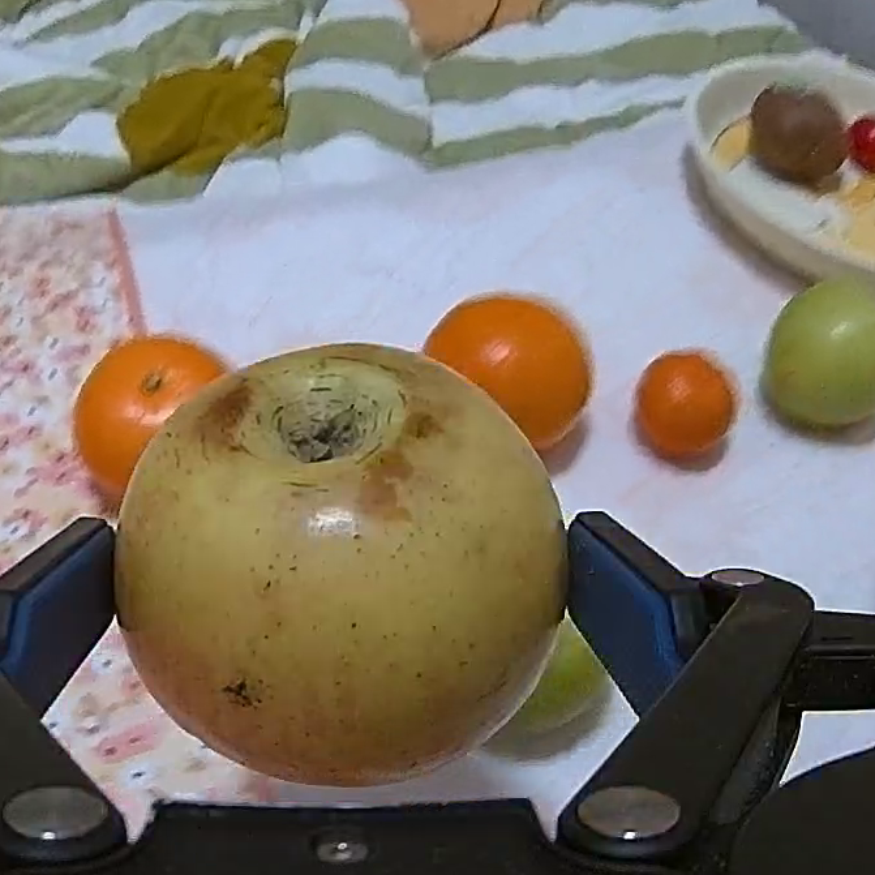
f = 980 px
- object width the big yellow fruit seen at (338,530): 63 mm
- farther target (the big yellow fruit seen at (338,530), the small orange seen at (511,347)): the small orange
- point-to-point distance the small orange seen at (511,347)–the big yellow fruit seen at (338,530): 201 mm
